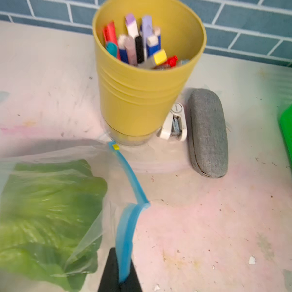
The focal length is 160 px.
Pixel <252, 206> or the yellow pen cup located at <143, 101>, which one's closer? The yellow pen cup located at <143, 101>.
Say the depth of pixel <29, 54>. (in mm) Around 338 mm.
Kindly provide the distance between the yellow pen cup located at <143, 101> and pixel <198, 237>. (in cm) Around 20.5 cm.
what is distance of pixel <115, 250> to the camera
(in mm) Around 84 mm.
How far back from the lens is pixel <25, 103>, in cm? Around 28.5 cm.
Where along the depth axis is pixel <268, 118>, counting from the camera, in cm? Around 38.5 cm.
